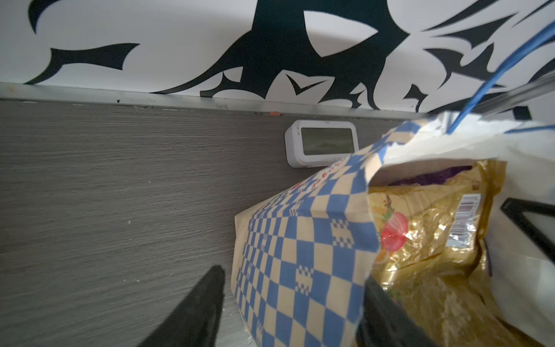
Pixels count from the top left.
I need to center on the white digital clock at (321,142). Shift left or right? right
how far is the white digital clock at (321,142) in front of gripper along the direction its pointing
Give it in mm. about 270 millimetres
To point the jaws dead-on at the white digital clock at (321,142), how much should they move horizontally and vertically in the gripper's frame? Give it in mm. 69 millimetres right, then 33 millimetres down
